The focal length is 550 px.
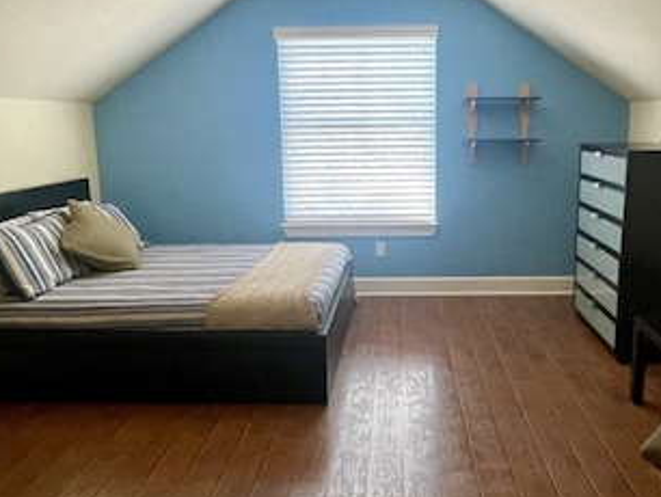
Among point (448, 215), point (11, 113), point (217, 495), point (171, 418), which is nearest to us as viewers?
point (217, 495)

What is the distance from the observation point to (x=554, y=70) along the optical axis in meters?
3.99

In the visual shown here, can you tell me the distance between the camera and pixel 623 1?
247 centimetres

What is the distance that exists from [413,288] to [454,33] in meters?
2.02

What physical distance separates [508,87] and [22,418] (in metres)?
3.70

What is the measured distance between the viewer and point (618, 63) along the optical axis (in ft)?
10.8

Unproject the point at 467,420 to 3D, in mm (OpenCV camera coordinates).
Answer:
(677, 810, 2637)

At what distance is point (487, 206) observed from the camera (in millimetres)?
4265

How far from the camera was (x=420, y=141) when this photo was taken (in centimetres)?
427

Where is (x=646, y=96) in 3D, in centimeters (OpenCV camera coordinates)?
(225, -108, 361)

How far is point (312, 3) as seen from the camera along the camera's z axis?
412 cm

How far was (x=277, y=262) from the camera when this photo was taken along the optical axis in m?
3.57

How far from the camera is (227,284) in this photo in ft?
10.5

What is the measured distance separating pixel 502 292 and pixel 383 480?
8.23 feet

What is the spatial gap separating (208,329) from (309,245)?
48.7 inches

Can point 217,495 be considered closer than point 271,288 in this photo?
Yes

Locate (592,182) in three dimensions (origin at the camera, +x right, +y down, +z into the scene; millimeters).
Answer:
(1744, -441, 3437)

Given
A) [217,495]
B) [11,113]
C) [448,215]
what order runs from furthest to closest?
[448,215] → [11,113] → [217,495]

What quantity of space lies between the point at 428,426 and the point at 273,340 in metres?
0.87

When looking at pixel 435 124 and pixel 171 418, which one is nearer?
pixel 171 418

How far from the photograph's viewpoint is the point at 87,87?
4.13m

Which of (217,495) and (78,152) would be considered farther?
(78,152)

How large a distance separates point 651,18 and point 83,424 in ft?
11.1
